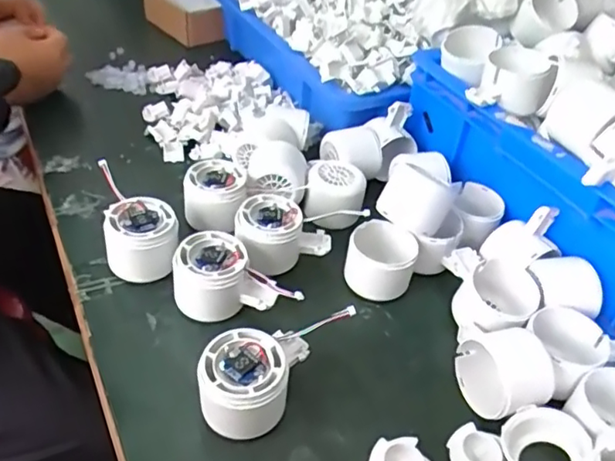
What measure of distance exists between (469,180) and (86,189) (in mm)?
386

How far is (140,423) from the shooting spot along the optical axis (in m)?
0.395

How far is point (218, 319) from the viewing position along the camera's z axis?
1.505ft

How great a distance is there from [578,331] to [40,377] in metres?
0.528

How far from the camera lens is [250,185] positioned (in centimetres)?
53.8

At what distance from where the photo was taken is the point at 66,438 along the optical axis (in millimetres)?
617

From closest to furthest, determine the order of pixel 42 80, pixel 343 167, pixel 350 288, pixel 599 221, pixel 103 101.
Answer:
pixel 599 221, pixel 350 288, pixel 343 167, pixel 42 80, pixel 103 101

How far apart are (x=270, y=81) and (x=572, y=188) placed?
16.04 inches

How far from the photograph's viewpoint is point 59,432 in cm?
61.4

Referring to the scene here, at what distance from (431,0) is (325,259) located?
0.304 meters

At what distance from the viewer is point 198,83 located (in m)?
0.728

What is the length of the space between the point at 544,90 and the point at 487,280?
191 millimetres

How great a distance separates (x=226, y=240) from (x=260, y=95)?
0.983 feet

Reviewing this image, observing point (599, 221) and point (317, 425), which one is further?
point (599, 221)

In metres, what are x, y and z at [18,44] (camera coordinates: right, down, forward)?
(-0.327, -0.210, 0.648)

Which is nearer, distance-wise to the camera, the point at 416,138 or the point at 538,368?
the point at 538,368

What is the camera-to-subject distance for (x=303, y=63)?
697 millimetres

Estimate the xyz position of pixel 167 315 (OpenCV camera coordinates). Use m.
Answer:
(-0.113, 0.069, 0.464)

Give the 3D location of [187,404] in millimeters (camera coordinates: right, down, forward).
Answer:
(-84, 122, 403)

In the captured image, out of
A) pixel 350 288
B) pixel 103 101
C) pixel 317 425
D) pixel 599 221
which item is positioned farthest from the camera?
pixel 103 101

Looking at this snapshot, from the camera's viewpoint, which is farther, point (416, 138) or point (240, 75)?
point (240, 75)

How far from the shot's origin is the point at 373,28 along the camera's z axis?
657 mm

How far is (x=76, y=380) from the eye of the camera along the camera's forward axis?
2.078ft
